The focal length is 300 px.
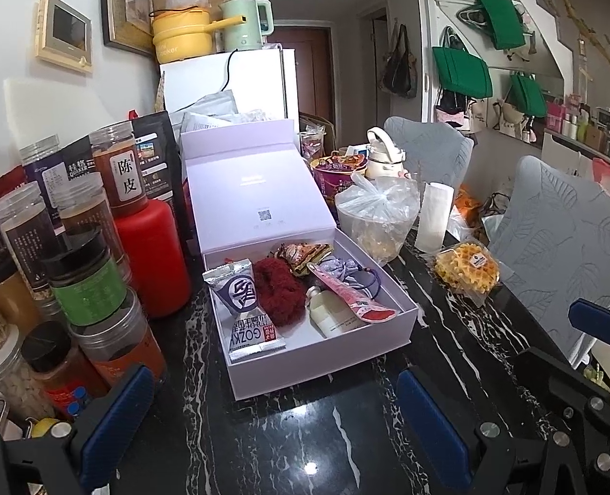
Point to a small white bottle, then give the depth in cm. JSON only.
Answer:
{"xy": [332, 316], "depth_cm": 36.3}

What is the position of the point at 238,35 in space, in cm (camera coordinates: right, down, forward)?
(-22.2, -82.0, 90.7)

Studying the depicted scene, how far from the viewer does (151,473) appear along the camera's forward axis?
19.3 centimetres

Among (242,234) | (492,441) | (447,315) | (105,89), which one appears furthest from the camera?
(105,89)

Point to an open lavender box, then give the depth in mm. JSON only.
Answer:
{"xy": [313, 364], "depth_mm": 294}

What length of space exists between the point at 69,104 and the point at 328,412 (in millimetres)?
695

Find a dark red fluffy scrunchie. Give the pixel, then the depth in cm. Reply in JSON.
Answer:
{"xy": [279, 289], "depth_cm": 36.7}

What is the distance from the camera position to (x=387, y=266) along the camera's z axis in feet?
1.632

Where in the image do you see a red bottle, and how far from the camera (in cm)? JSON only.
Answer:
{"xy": [155, 262], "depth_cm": 34.8}

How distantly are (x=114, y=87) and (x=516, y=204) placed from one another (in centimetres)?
113.8

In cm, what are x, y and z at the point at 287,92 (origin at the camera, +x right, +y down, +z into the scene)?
(-5.2, -60.5, 105.2)

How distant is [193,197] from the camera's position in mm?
479

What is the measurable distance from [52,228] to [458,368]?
485mm

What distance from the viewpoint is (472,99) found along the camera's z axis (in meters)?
1.704

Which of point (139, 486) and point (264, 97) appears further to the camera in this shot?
point (264, 97)

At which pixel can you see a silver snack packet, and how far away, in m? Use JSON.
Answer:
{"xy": [245, 306], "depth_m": 0.335}

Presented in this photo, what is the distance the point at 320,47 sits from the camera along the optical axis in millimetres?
3316

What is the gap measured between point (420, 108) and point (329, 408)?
2136 millimetres

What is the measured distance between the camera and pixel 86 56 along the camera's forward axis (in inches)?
16.80

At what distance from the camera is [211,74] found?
3.054 ft

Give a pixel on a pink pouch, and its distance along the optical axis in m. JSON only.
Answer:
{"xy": [352, 294], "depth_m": 0.352}

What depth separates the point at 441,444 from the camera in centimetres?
6.9

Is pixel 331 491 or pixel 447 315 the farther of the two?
pixel 447 315
